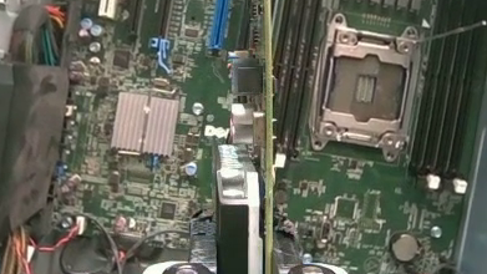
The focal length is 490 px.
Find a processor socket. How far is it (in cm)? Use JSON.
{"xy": [369, 71], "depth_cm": 36.6}
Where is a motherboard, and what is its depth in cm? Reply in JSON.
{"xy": [387, 4], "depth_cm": 36.5}
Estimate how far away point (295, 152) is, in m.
0.36
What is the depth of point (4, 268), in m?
0.30
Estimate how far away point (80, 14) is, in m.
0.36
